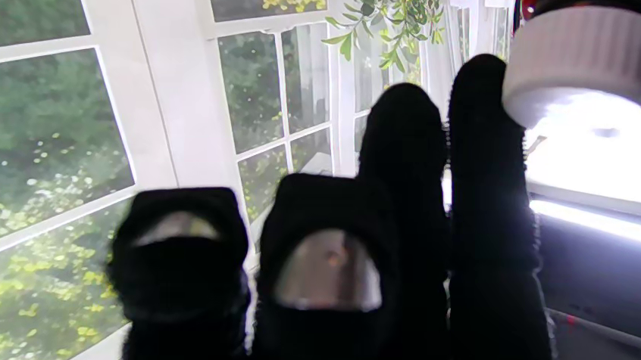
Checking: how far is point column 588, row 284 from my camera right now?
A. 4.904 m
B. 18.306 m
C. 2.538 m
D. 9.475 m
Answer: C. 2.538 m
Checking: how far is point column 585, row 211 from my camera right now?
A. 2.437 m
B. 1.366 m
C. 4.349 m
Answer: A. 2.437 m
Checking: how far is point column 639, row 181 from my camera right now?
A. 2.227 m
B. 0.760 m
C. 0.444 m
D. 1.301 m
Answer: A. 2.227 m
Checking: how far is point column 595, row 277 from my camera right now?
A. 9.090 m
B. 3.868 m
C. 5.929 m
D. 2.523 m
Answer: D. 2.523 m
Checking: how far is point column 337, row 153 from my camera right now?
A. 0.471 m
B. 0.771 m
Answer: B. 0.771 m
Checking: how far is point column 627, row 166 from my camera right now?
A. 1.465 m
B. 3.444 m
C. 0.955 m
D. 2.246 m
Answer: D. 2.246 m
